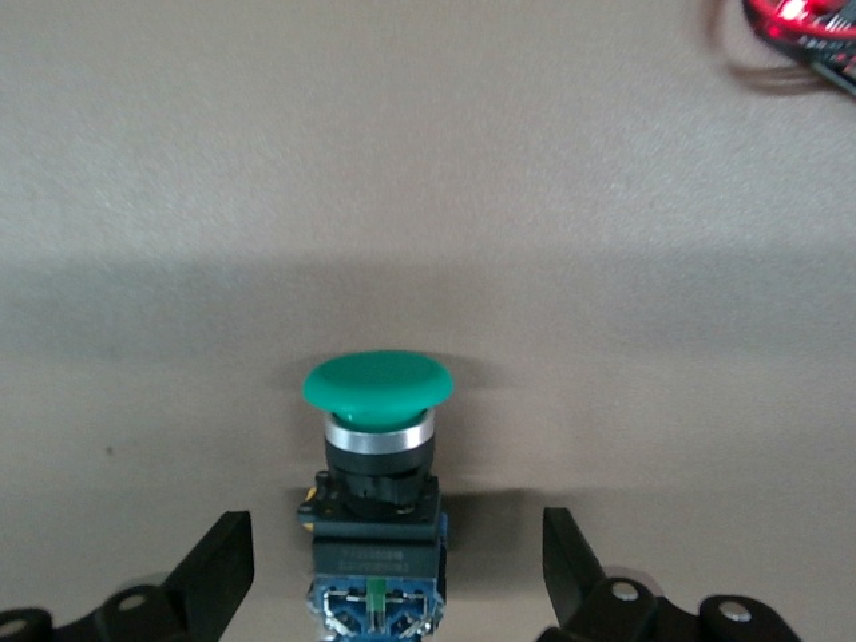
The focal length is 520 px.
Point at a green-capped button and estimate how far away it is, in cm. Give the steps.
Pixel: (379, 391)
Endpoints: (304, 391), (451, 391)
Size in pixels = 451 - 304 = 147 px
True size ≈ 3.7 cm
Depth = focal length × true size / size in pixels = 520 × 3.7 / 147 = 13.1 cm
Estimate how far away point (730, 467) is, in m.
0.155
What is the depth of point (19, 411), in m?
0.161
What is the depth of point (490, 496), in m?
0.160
